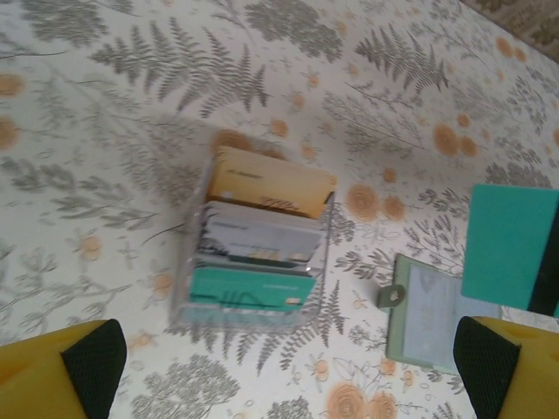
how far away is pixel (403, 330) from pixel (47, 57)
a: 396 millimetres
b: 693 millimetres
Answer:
a
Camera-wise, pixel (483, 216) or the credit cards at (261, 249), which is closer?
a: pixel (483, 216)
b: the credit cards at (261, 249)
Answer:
a
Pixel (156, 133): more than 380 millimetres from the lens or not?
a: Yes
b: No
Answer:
b
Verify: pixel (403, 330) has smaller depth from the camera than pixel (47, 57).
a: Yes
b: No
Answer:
b
